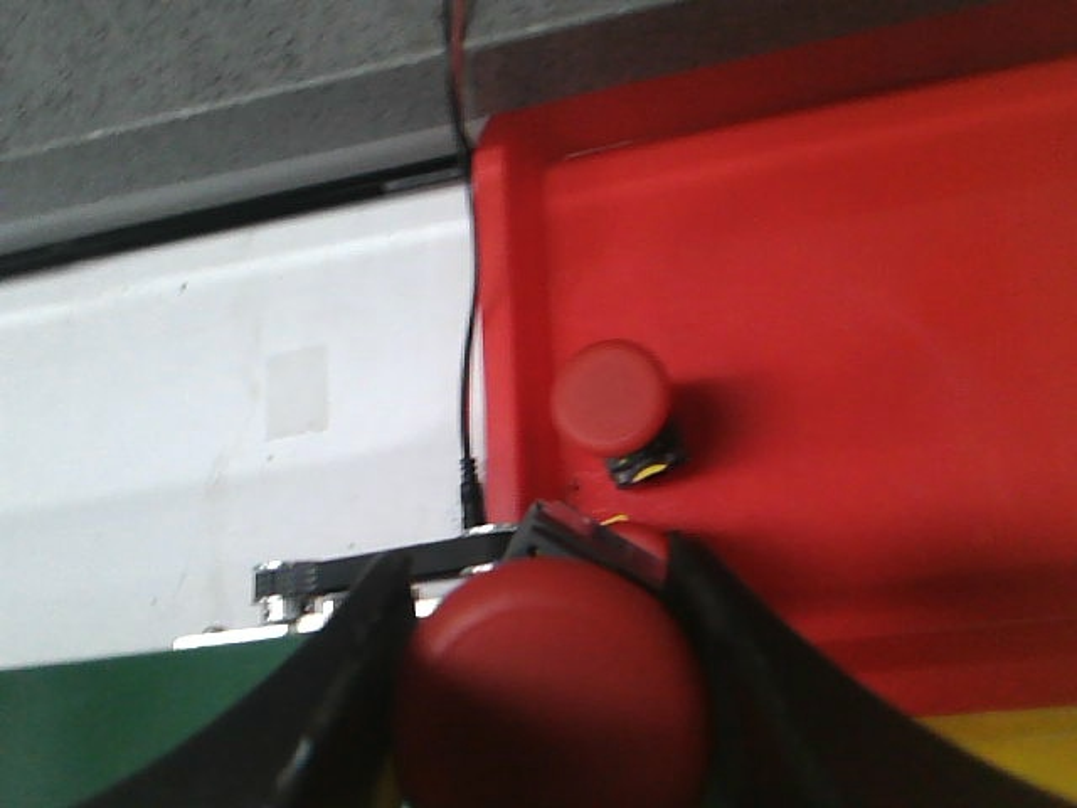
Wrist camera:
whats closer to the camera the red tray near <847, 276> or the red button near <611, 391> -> red button
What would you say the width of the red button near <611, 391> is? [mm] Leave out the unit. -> 36
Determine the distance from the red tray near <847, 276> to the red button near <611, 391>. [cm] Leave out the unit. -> 12.6
